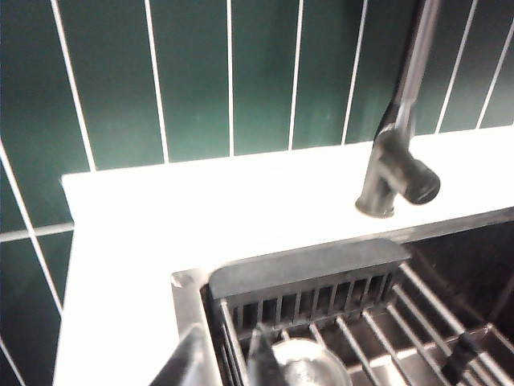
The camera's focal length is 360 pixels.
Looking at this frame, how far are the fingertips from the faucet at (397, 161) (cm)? The fingertips are 33 centimeters from the faucet at (397, 161).
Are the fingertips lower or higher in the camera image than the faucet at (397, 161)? The fingertips are lower in the camera image.
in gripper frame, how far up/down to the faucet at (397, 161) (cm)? The TCP, moving up or down in the gripper's frame to center on the faucet at (397, 161), needs to go 8 centimeters down.
